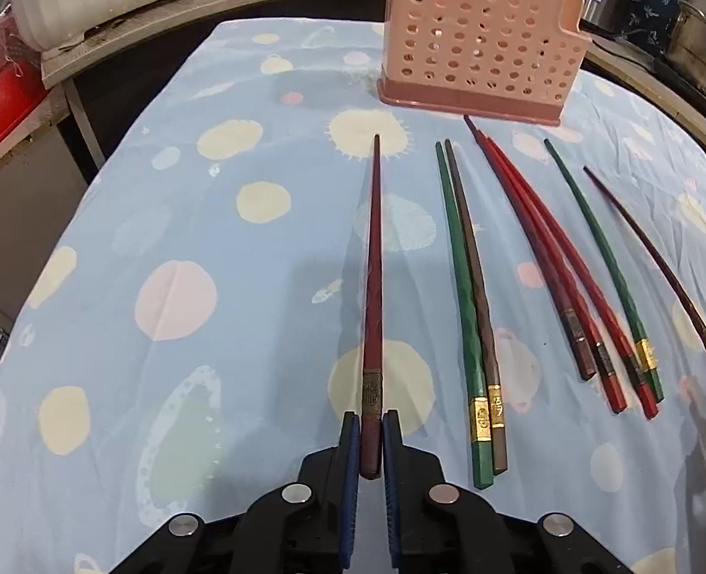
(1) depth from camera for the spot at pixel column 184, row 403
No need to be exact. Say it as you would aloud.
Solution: Six inches
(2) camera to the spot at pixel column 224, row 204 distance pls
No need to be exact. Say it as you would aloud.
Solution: Nine inches
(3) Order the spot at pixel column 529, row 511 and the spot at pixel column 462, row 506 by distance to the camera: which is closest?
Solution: The spot at pixel column 462, row 506
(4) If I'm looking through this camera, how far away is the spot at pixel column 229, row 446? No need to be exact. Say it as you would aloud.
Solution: Five inches
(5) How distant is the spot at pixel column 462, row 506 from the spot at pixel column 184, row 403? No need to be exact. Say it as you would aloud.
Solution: Five inches
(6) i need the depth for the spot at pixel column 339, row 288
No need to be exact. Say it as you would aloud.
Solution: Seven inches
